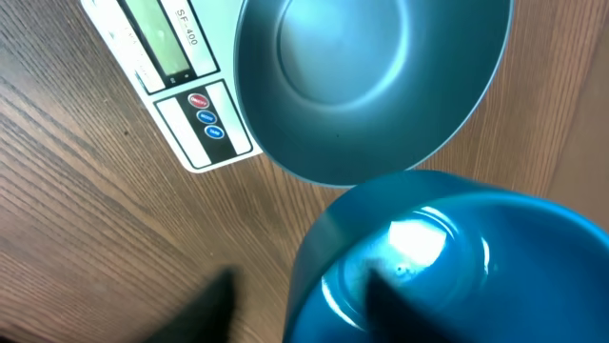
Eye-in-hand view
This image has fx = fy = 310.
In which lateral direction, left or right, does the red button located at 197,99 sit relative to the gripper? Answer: left
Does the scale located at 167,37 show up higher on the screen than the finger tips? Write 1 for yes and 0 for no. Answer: 1
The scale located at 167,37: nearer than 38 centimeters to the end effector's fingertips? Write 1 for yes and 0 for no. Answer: 1
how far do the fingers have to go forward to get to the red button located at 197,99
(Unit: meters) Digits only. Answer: 0.165
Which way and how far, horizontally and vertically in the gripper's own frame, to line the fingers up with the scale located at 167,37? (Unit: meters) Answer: 0.092 left and 0.062 up
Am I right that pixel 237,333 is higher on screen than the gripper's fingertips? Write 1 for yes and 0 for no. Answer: 0
